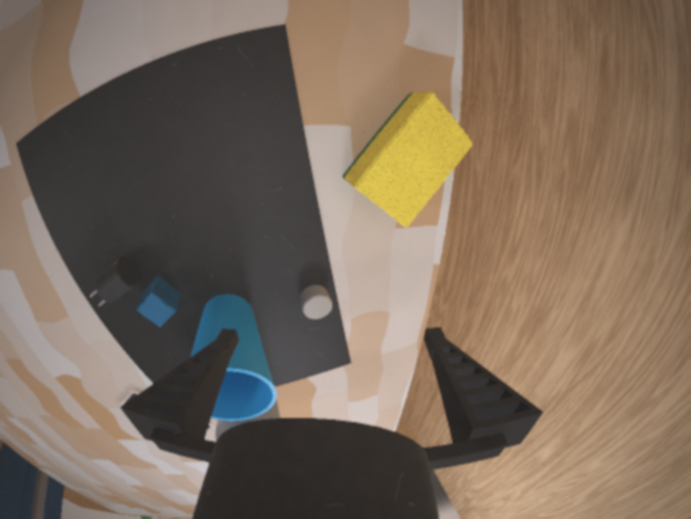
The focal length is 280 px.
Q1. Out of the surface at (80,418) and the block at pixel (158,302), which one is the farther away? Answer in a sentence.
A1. Comparing the surface at (80,418) with the block at pixel (158,302), the object at greater depth is the surface at (80,418).

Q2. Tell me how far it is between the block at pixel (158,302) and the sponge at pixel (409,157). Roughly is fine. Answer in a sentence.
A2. From the block at pixel (158,302) to the sponge at pixel (409,157) it is 249 mm.

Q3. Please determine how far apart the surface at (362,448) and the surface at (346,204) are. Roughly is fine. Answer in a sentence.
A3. Going straight from the surface at (362,448) to the surface at (346,204) covers 225 mm.

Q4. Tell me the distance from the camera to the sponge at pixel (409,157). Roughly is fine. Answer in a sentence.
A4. By my estimate, the sponge at pixel (409,157) is 217 mm from the camera.

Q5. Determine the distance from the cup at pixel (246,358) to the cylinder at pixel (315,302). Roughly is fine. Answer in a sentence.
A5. The Euclidean distance from the cup at pixel (246,358) to the cylinder at pixel (315,302) measures 100 mm.

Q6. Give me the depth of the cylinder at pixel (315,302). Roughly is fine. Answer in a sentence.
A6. The cylinder at pixel (315,302) is at a depth of 278 mm.

